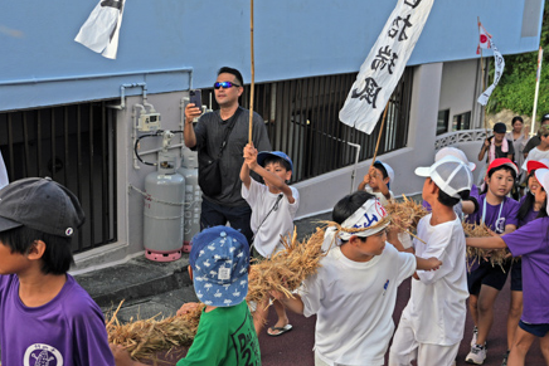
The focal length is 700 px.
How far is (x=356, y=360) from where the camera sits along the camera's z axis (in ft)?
12.5

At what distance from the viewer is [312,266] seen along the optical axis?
3835mm

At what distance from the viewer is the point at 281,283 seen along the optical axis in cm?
382

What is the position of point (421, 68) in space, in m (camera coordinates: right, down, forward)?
(2.87, -2.24, 13.92)

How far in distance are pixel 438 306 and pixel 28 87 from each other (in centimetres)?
425

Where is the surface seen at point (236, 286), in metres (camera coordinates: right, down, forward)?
(-0.16, 0.43, 2.90)

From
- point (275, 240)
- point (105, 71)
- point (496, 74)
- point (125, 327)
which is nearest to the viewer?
point (125, 327)

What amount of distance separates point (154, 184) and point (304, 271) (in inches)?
163

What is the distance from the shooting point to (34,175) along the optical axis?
6.96 meters

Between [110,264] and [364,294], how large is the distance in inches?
176

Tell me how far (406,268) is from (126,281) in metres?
3.92

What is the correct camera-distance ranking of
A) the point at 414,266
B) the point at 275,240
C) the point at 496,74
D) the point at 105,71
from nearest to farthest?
the point at 414,266 → the point at 275,240 → the point at 105,71 → the point at 496,74

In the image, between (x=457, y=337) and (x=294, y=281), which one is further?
(x=457, y=337)

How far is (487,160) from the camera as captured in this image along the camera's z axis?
12823 millimetres

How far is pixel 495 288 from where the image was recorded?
592cm

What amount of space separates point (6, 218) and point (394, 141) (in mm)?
12579

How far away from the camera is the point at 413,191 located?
1469 cm

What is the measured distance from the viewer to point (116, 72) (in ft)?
24.2

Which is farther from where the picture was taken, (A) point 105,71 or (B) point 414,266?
(A) point 105,71

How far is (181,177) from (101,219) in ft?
3.33

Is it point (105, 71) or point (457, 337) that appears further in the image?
point (105, 71)

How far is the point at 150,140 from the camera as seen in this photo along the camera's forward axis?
7847 mm

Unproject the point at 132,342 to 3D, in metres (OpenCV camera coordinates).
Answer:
(-0.68, 0.77, 3.32)
